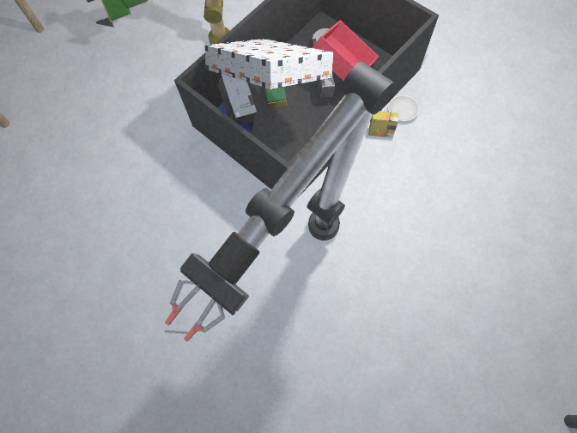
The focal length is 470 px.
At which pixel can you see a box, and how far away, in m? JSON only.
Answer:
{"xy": [269, 63], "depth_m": 1.025}

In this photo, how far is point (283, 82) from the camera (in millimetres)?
1065

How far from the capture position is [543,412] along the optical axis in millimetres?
1100

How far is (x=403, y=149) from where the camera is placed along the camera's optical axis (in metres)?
1.361

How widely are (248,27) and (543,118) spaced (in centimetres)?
88.7

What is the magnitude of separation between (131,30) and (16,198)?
26.49 inches

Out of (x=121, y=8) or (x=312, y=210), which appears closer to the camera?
(x=312, y=210)

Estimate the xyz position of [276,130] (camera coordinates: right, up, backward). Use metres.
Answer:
(-0.035, 0.258, -1.396)

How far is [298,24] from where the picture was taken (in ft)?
4.921

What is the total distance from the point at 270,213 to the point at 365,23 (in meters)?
0.884

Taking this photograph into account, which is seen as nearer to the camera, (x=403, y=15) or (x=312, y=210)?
(x=312, y=210)

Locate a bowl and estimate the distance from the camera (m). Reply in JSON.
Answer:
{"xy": [404, 107], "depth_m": 1.409}

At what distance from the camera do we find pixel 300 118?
1409 mm

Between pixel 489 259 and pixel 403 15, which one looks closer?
pixel 489 259

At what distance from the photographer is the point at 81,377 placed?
3.786 ft

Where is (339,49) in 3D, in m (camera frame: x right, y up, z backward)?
(0.149, 0.488, -1.373)

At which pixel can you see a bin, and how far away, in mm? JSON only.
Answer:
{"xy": [346, 48], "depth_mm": 1394}

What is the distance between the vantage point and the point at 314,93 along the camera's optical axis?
4.724ft

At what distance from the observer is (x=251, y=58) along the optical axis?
1069 millimetres

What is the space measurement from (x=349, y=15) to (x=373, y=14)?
0.103 metres
